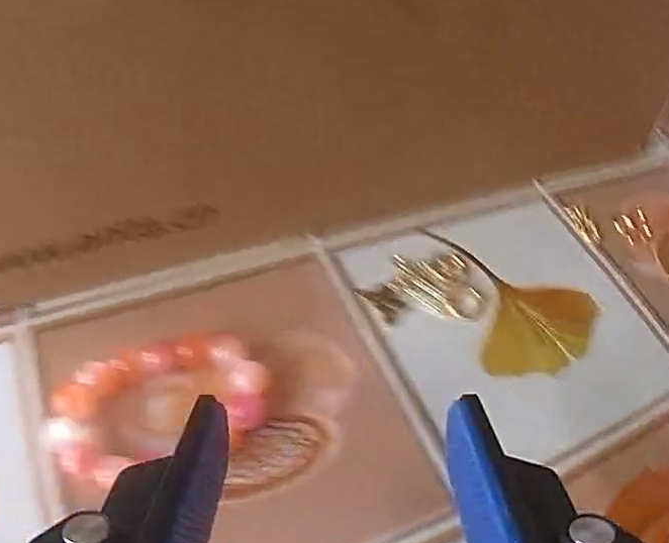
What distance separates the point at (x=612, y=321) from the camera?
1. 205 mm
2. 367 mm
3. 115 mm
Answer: 1
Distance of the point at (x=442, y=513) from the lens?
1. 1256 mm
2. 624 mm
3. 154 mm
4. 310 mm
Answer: 3
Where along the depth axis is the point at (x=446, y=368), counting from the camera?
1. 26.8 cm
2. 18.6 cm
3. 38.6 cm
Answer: 2
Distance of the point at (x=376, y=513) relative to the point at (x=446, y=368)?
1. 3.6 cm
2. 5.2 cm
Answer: 2
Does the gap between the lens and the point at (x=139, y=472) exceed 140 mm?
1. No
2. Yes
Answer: 1
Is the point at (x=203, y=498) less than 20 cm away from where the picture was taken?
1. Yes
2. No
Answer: 1
